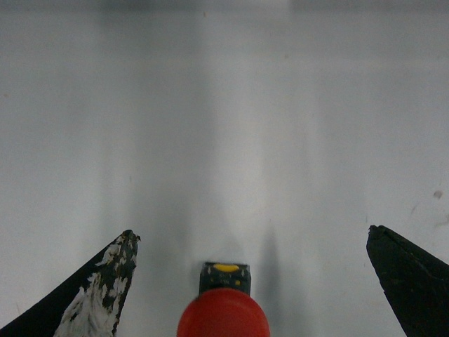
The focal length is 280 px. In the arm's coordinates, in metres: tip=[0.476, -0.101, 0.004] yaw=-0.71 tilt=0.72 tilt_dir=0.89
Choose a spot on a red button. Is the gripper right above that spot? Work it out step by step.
Red button: pixel (222, 314)
Going straight down, the gripper lands at: (248, 232)
Error right in the picture ~ -0.012 m
Error up in the picture ~ -0.029 m
Picture right, in the arm's axes = (cos(yaw), sin(yaw)) = (cos(-0.71), sin(-0.71)) = (0.758, -0.652)
Picture up, in the arm's axes = (-sin(yaw), cos(yaw)) = (0.652, 0.758)
Move = error right * picture right + error up * picture up = -0.012 * (0.758, -0.652) + (-0.029) * (0.652, 0.758) = (-0.028, -0.014) m
New position = tip + move = (0.476, -0.101) + (-0.028, -0.014) = (0.448, -0.115) m
Distance to move = sqrt((-0.028)**2 + (-0.014)**2) = 0.031 m
Lined up (within 0.02 m)? 0.031 >= 0.02, so no
